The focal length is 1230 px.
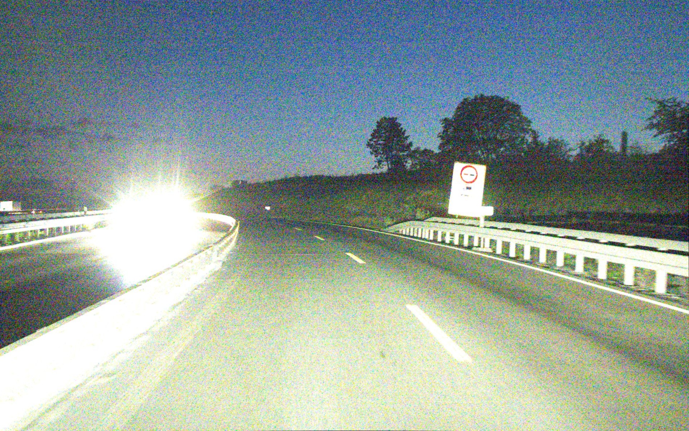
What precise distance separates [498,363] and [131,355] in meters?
3.58

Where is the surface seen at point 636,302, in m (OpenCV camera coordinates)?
(4.52, 1.39, 18.87)

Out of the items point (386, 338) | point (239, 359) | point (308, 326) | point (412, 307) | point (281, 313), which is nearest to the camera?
point (239, 359)

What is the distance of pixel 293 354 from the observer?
12.2 metres

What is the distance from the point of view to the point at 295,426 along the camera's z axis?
8.33 meters

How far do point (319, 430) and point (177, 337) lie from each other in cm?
571

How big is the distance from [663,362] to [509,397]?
2704 mm

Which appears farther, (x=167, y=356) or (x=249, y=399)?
(x=167, y=356)

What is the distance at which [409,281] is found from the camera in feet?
75.9

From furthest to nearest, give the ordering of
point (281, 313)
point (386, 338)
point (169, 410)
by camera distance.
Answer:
point (281, 313)
point (386, 338)
point (169, 410)

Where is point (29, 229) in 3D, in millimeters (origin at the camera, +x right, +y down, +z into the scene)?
(-10085, 584, 39675)

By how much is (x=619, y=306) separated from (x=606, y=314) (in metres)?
1.38

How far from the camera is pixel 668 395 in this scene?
9.74 meters

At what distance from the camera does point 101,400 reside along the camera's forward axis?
947 cm

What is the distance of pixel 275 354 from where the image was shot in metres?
12.3

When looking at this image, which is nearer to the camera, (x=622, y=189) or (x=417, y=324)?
(x=417, y=324)

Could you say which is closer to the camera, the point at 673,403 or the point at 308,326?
the point at 673,403

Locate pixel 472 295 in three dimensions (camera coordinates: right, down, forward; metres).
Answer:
(2.13, 1.36, 20.04)

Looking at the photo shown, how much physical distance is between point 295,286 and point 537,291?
13.6 ft

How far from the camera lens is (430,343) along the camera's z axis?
1325 cm

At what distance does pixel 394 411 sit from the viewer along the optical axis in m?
8.92

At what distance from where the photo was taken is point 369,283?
73.6ft

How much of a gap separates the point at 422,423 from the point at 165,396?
7.30 feet
